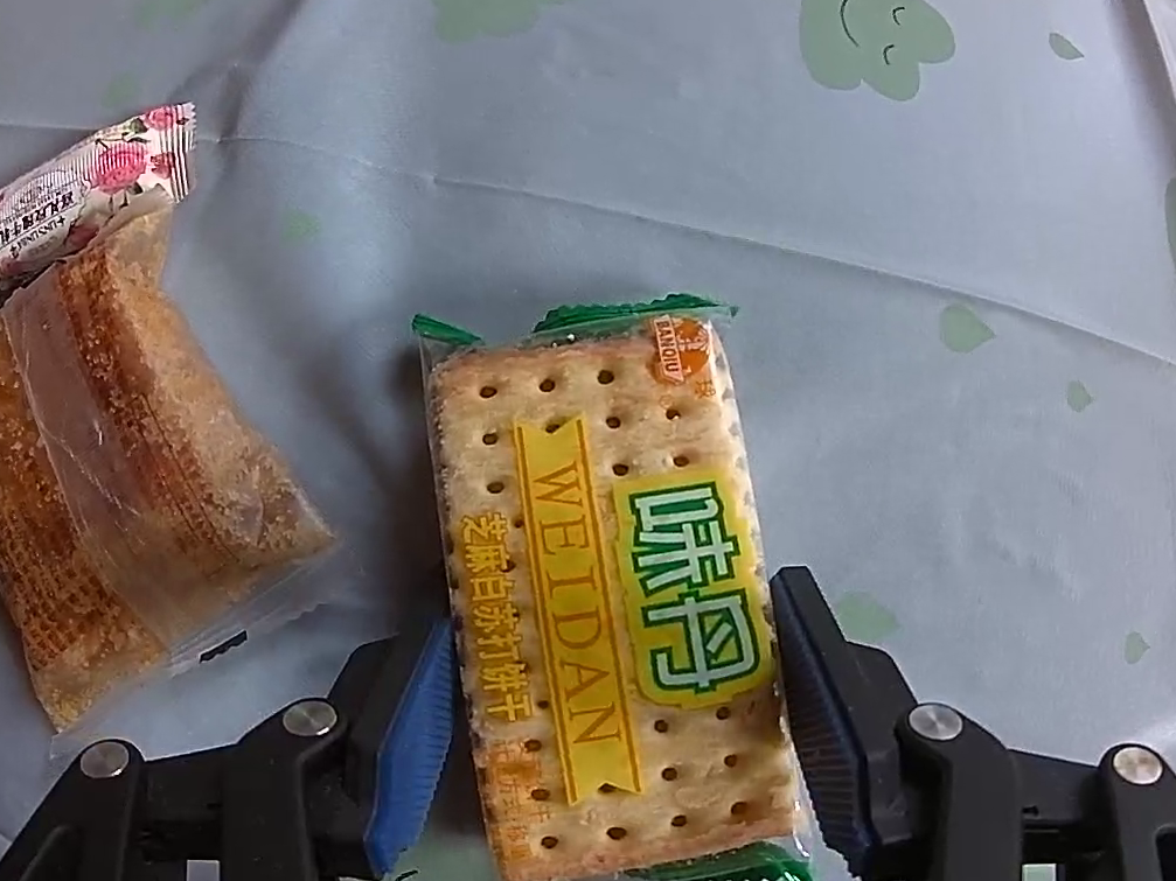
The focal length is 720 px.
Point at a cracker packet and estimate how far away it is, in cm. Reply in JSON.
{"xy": [600, 526], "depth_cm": 10.5}
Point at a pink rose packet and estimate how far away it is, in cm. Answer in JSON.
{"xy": [29, 205], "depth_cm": 11.8}
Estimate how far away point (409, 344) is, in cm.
13.0
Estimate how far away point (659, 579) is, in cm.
10.2
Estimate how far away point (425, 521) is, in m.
0.121
